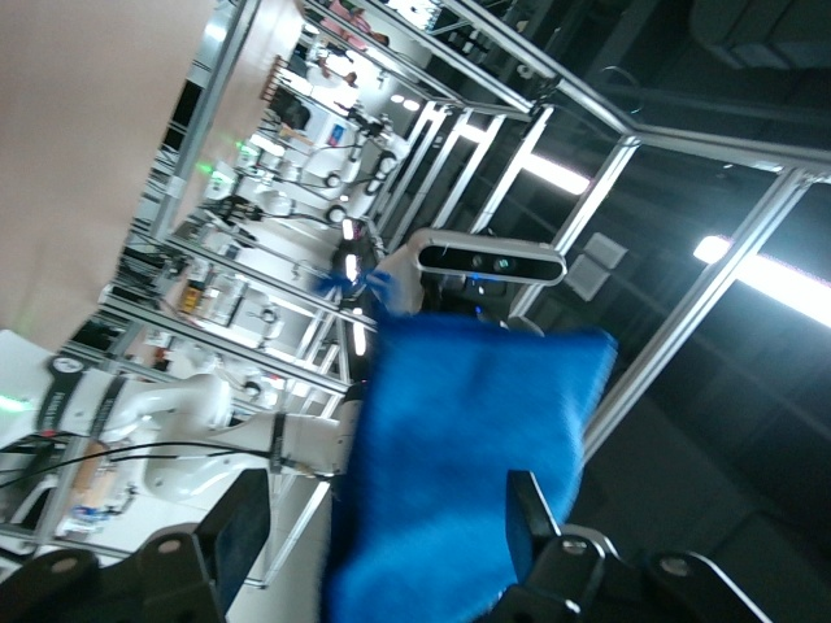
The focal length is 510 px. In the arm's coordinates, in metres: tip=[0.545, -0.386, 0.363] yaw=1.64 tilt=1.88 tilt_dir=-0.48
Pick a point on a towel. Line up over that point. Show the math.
Towel: at (455, 441)
Going straight down, the gripper lands: left of the image
Gap right in the image ≈ 0.010 m
Gap up in the image ≈ -0.028 m
Image right, in the arm's axes = (cos(yaw), sin(yaw)) = (cos(1.64), sin(1.64)) = (-0.069, 0.998)
Image up, in the arm's axes = (-sin(yaw), cos(yaw)) = (-0.998, -0.069)
Move = gap right × image right + gap up × image up = 0.010 × (-0.069, 0.998) + (-0.028) × (-0.998, -0.069) = (0.027, 0.012) m
Target = tip + move = (0.545, -0.386) + (0.027, 0.012) = (0.572, -0.374) m
Length of the move = √(0.027² + 0.012²) = 0.030 m
Lined up to begin with (within 0.02 m)? 0.030 ≥ 0.02, so no
